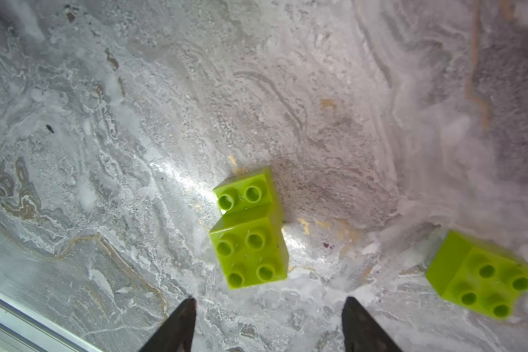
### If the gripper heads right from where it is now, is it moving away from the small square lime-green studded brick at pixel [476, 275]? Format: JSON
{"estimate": false}

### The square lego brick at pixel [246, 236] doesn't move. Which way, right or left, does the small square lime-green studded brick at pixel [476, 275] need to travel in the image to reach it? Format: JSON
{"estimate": "left"}

